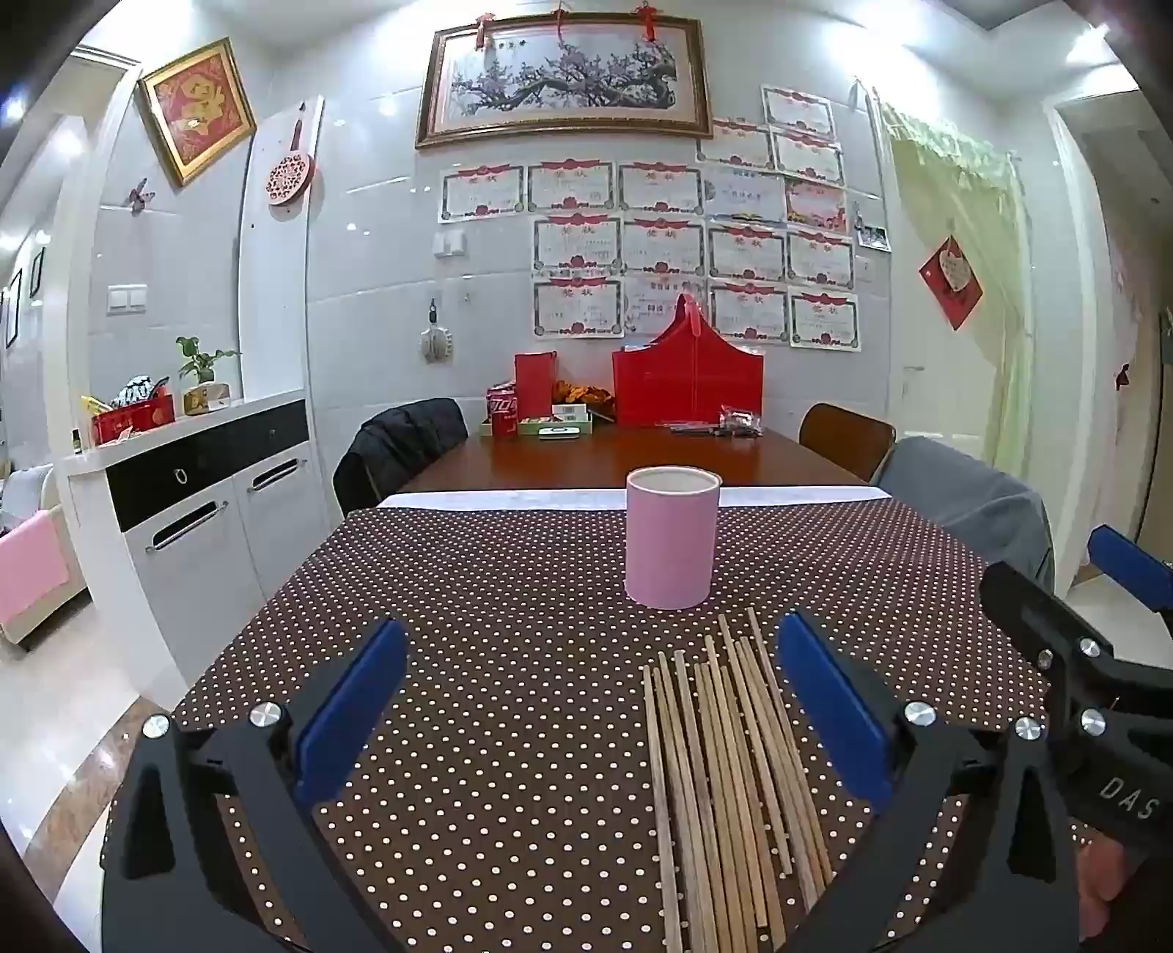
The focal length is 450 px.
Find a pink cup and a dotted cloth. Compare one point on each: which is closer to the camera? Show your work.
Pink cup: at (674, 539), depth ≈ 36.9 cm
Dotted cloth: at (512, 586), depth ≈ 42.8 cm
Compare the depths: 36.9 < 42.8
Answer: pink cup
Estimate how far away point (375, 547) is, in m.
0.50
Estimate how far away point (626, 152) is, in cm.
114.2
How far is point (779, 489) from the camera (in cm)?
67.0
